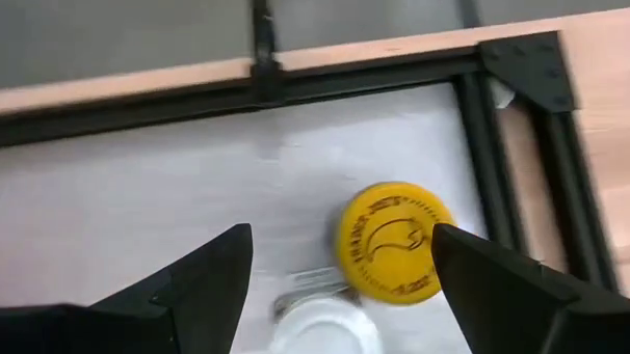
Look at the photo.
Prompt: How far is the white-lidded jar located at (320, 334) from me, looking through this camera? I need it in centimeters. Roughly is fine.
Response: about 23 cm

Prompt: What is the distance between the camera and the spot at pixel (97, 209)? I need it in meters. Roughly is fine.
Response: about 0.24 m

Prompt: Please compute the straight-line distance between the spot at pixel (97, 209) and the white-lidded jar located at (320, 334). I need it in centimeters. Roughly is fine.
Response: about 18 cm

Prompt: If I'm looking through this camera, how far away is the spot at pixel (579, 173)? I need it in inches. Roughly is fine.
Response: about 10 in

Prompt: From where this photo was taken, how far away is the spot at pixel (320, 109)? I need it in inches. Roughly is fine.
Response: about 10 in

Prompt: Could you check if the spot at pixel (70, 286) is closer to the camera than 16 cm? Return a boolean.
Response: false

